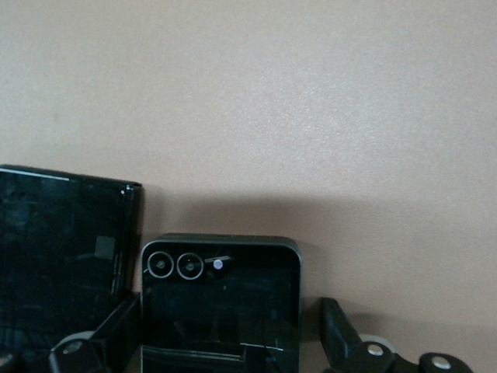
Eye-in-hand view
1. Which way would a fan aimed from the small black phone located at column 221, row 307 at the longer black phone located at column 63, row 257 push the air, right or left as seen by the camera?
left
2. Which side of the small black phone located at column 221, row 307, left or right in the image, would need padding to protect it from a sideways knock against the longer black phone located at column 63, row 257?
left
